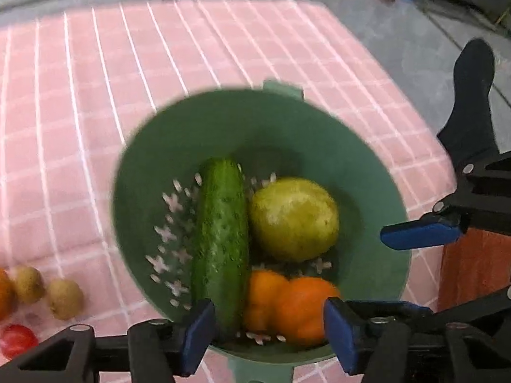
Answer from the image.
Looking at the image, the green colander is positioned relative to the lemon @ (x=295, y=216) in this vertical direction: up.
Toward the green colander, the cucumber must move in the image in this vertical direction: up.
